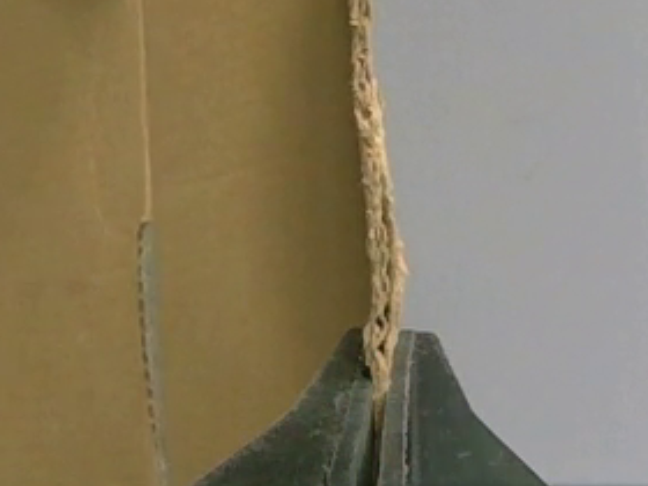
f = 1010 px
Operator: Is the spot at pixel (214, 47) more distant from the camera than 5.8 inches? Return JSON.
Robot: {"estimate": true}
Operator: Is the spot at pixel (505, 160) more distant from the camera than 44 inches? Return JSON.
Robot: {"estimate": false}
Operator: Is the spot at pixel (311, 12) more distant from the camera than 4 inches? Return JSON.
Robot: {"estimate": true}
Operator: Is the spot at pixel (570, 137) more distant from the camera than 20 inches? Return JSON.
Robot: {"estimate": true}
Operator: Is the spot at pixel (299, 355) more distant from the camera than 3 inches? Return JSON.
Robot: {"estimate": true}
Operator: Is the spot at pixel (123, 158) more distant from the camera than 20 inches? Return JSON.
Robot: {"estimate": false}
